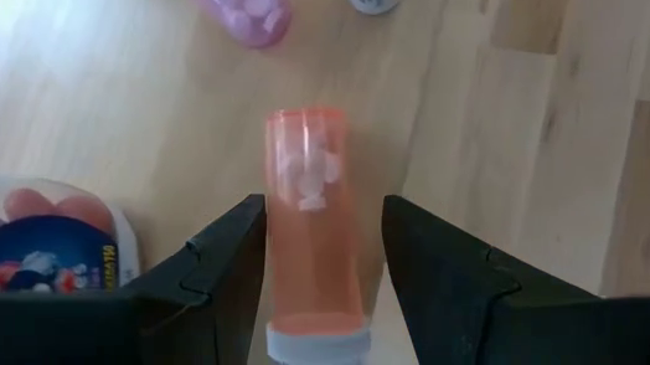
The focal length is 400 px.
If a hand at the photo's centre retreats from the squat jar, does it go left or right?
Right
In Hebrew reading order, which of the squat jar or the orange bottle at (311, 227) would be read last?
The squat jar
